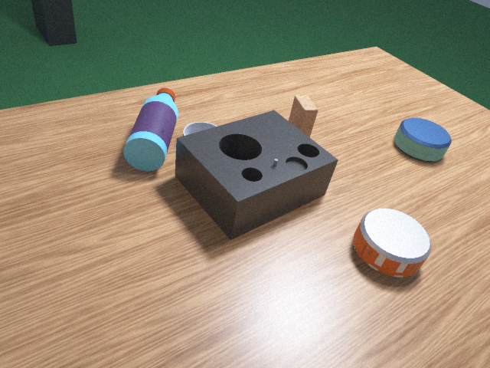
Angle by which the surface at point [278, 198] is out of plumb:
0°
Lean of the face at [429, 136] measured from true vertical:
90°
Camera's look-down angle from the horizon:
41°
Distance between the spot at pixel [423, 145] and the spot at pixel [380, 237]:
247 mm
